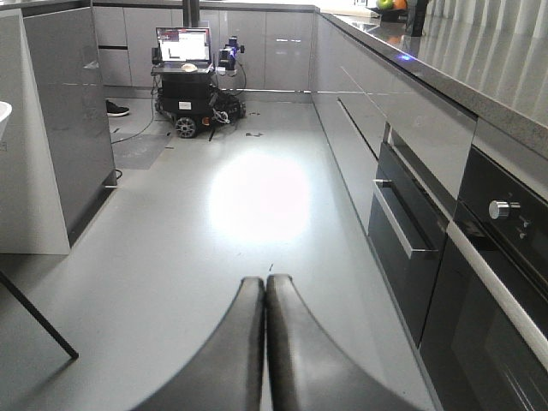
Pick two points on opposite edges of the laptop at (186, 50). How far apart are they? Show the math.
Actual span ≈ 34.3 cm
Edges: (160, 50), (210, 50)
Span in pixels = 210 − 160 = 50 px
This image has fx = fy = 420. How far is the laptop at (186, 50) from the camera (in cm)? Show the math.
Depth = focal length × actual span ÷ span in pixels = 420 × 34.3 ÷ 50 = 288.1 cm
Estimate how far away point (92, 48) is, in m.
1.873
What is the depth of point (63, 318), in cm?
138.1
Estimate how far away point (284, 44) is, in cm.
367.5
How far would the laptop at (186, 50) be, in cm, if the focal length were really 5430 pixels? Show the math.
Depth = focal length × actual span ÷ span in pixels = 5430 × 34.3 ÷ 50 = 3725.0 cm
